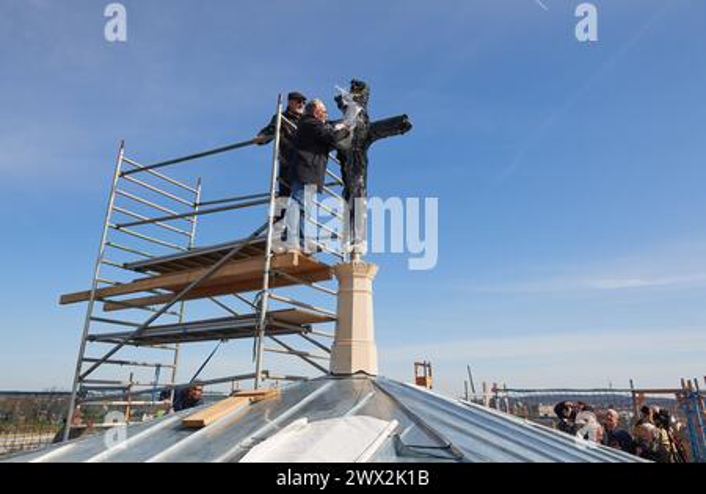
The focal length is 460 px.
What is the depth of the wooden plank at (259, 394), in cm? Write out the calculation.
Opposite edges: (232, 396), (280, 391)
Physical span ≈ 39.2 cm
Span in pixels = sqrt((280 - 232)^2 + (396 - 391)^2) = 48 px
Depth = focal length * physical span / span in pixels = 460 * 39.2 / 48 = 375.7 cm
